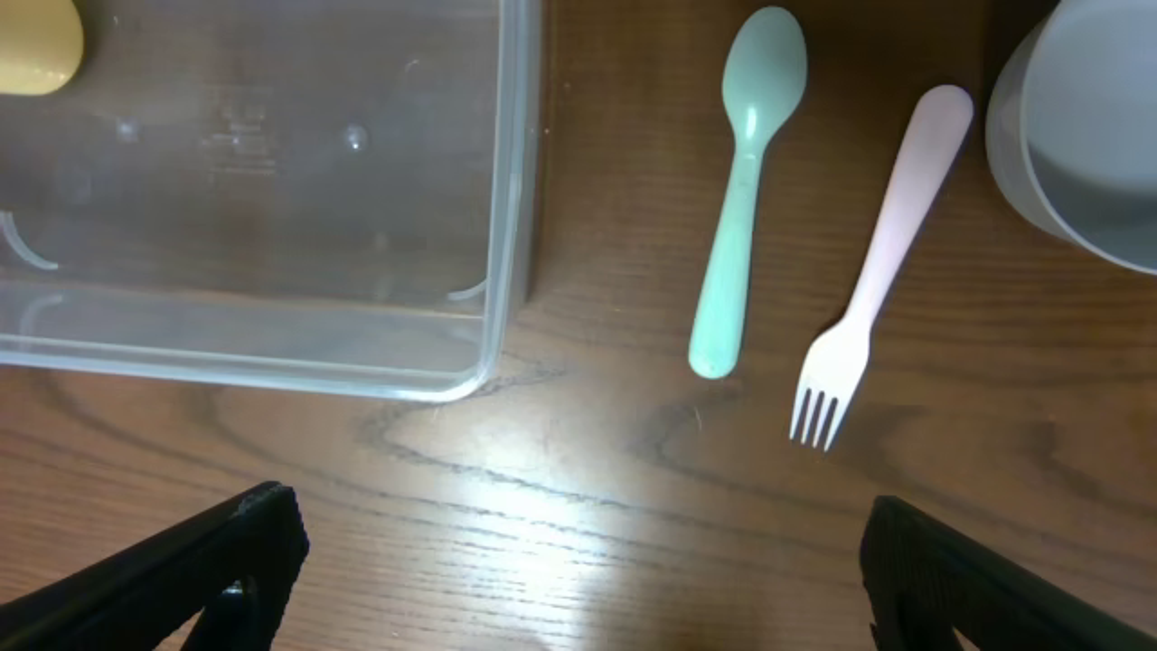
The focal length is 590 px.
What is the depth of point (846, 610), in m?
0.281
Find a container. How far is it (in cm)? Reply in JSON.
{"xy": [266, 178], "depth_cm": 28.1}
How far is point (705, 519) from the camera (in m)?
0.282
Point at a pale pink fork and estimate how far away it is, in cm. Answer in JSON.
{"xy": [942, 118], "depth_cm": 23.6}
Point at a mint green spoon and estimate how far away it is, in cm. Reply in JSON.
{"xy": [765, 78], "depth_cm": 24.1}
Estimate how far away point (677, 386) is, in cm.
27.4
